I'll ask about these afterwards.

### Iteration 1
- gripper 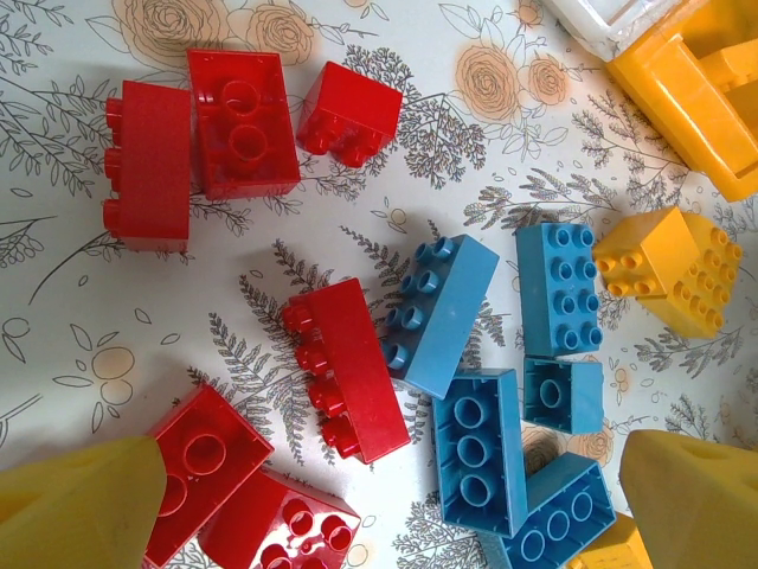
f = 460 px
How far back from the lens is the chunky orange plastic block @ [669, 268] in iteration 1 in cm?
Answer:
Approximately 23.6 centimetres.

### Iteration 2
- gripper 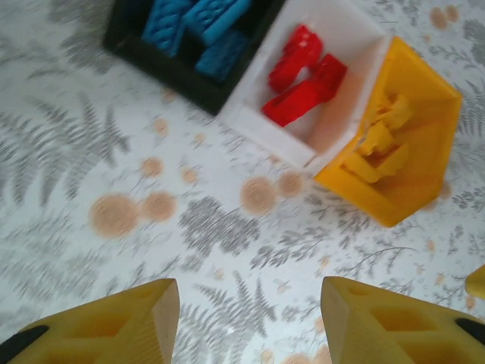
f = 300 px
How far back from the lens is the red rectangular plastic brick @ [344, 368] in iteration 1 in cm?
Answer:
16.0 centimetres.
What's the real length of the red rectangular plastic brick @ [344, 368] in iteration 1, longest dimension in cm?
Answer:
I'd say 6.3 centimetres.
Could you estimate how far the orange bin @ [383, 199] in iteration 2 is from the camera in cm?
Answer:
It's about 33.3 centimetres away.
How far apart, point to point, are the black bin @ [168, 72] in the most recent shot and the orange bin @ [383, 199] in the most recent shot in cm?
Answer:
They're about 26.4 centimetres apart.
